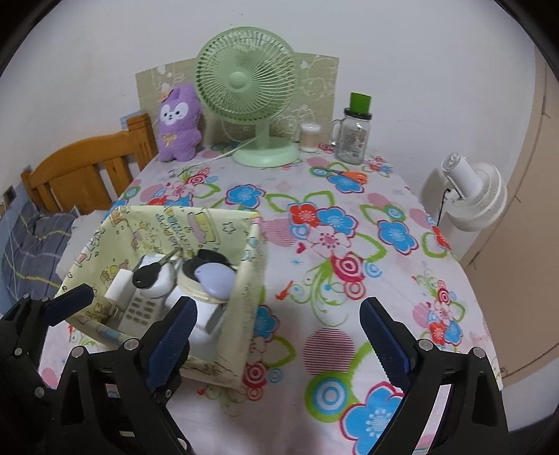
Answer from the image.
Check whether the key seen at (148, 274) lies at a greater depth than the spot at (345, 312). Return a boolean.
false
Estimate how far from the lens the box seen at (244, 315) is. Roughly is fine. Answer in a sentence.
It's 0.16 meters away.
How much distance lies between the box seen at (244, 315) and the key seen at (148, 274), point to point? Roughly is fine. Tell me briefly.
Looks like 0.13 meters.
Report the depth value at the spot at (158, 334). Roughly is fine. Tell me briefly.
Roughly 0.07 meters.
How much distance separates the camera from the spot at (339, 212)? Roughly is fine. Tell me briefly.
Roughly 0.37 meters.
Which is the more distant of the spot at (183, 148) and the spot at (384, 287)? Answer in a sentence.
The spot at (183, 148) is the more distant one.
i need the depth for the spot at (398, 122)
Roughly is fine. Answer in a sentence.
The camera is 0.54 meters from the spot at (398, 122).
